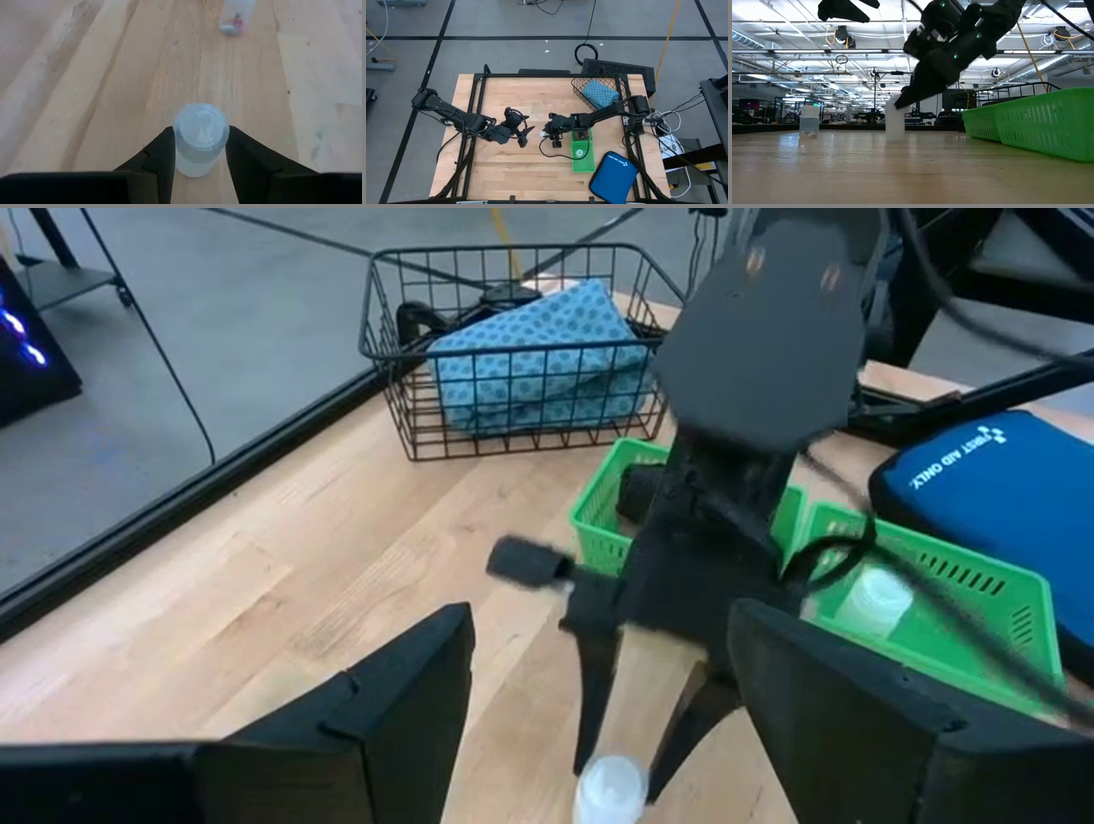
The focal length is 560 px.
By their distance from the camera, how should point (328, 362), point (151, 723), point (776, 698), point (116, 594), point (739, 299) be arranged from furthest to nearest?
point (328, 362)
point (116, 594)
point (151, 723)
point (739, 299)
point (776, 698)

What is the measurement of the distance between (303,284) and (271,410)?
3.800ft

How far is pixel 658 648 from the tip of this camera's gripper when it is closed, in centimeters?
29.6

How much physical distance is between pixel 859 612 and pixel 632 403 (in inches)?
11.64

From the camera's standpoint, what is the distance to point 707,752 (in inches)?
13.34

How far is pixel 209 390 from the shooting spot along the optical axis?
7.212 ft

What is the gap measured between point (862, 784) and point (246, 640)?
406 millimetres

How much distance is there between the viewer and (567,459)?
21.15 inches

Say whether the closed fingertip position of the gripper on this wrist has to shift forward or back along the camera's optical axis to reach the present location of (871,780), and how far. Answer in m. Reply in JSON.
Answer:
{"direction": "back", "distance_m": 0.043}

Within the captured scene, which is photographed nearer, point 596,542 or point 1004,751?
point 1004,751

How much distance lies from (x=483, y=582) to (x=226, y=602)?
18.8cm

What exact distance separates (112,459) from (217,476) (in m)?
1.90

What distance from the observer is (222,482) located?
0.48 m

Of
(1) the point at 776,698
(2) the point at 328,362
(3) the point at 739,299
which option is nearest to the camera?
(1) the point at 776,698

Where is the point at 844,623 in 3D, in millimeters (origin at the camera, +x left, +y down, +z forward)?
(-189, 65, 356)

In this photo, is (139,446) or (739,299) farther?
(139,446)

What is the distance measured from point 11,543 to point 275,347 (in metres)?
1.24

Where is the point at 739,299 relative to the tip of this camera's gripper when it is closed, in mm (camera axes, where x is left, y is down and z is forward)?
(-55, -96, 80)

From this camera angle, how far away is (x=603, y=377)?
531mm

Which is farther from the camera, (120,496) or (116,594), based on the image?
(120,496)

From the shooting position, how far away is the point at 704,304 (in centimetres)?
19.2

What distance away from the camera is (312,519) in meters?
0.47

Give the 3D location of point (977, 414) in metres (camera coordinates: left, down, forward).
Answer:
(-0.399, -0.101, 0.511)

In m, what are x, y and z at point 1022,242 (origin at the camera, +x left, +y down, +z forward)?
(-0.746, -0.441, 0.868)

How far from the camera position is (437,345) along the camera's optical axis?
22.48 inches

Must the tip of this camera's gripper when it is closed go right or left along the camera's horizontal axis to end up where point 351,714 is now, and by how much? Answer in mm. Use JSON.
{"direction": "left", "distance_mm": 33}

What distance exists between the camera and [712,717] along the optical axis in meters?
0.26
